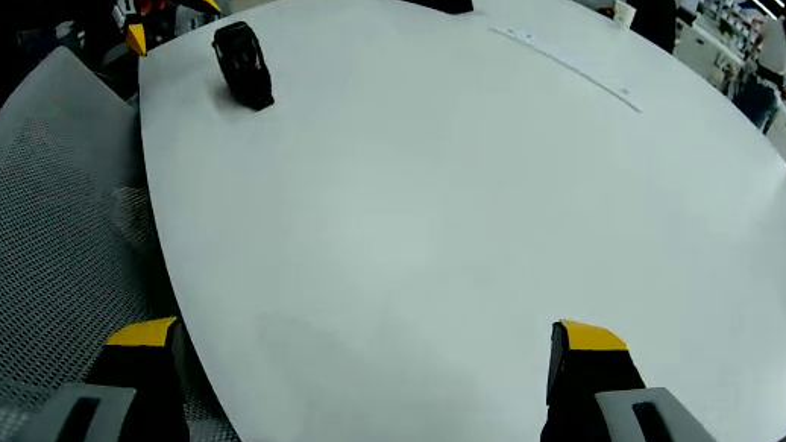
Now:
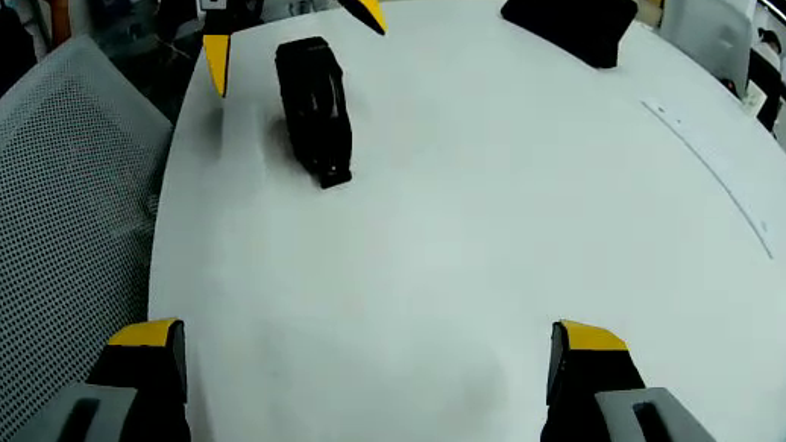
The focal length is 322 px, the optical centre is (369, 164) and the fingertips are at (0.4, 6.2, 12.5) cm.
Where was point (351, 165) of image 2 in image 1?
[273, 93]
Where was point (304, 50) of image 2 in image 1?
[235, 27]
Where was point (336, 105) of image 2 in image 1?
[258, 59]
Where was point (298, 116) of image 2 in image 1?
[234, 69]
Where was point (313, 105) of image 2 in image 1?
[244, 58]
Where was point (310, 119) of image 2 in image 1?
[243, 72]
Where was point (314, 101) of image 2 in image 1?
[245, 56]
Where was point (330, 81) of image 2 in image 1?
[253, 45]
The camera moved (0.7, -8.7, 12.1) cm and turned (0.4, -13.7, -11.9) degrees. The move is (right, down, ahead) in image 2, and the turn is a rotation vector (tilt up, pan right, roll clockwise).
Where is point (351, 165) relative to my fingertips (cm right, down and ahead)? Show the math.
In image 1: (273, 93)
Lens distortion: small
Without the rotation = (273, 93) rotated by (-0.4, 13.7, 11.9) degrees = (368, 88)
Parallax in y = 88 − 165 = -77 px
Pixels from centre = 88 − 164 = -76 px
Depth = (focal length × move down − pixels from centre × move ahead) / parallax = (322 × (-8.7) − (-76) × 12.1) / (-77) = (-2801.4 − (-919.6)) / (-77) = -1881.8 / (-77) = 24.4 cm
Right of the camera = (x − centre x) × depth / focal length = (351 − 369) × 24.4 / 322 = -1.4 cm
Down from the camera = (y − centre y) × depth / focal length = (165 − 164) × 24.4 / 322 = 0.1 cm
From the fingertips = (right, down, depth) − fingertips = (-1.4, 0.1, 24.4) − (0.4, 6.2, 12.5) = (-1.8, -6.1, 11.9) cm
If I closed now, would that point be between the fingertips? no
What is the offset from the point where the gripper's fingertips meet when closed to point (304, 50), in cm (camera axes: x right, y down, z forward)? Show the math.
In image 1: (235, 27)
Lens distortion: too large to triangulate
Depth ≈ 23.7 cm
Right of the camera ≈ -5.1 cm
Down from the camera ≈ -8.9 cm
From the fingertips = (right, down, depth) − fingertips = (-5.1, -8.9, 23.7) − (0.4, 6.2, 12.5) = (-5.5, -15.1, 11.2) cm
If I closed now, would that point be between the fingertips? no
